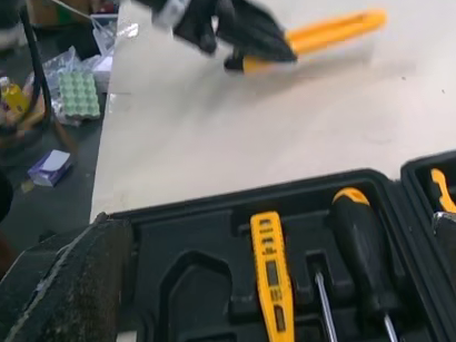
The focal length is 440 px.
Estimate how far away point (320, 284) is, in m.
0.23
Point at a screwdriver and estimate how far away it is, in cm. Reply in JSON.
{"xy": [267, 233], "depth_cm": 25.5}
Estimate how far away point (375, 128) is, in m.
0.35
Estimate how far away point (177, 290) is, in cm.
24.6
